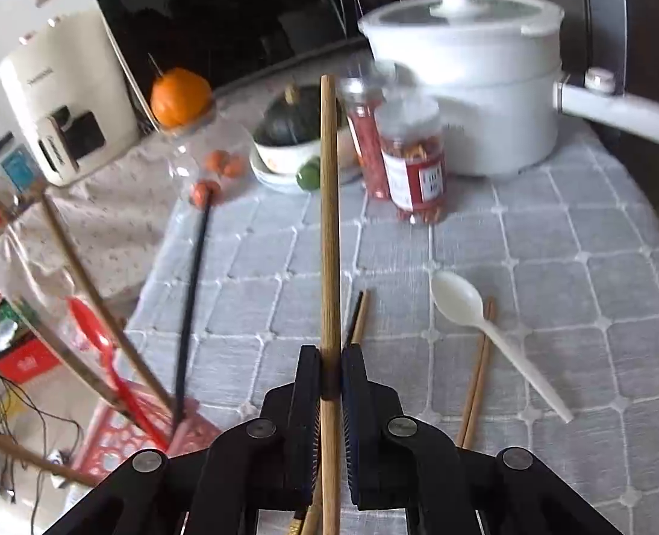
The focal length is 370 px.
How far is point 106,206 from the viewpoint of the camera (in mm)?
585

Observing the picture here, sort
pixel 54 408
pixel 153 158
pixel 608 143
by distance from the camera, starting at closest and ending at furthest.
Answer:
pixel 608 143, pixel 153 158, pixel 54 408

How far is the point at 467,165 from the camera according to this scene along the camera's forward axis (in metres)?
0.365

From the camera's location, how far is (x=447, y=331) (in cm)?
27.8

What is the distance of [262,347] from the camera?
0.317 m

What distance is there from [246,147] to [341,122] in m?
0.154

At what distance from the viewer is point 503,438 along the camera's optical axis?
208mm

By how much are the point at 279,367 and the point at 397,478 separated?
24.4cm

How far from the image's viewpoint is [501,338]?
249 millimetres

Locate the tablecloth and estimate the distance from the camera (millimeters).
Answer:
(602, 319), 235 millimeters

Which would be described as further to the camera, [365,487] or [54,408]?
[54,408]

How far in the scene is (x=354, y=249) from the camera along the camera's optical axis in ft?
1.204

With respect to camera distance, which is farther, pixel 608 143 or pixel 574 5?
pixel 608 143

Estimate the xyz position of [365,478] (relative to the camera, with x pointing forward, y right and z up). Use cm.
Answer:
(6.3, 0.7, -4.1)

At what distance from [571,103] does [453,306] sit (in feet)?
0.807

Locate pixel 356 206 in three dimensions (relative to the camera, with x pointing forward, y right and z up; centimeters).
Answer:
(41.2, 3.0, 6.8)

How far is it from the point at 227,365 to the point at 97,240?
478mm

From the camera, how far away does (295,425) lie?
7.8 centimetres
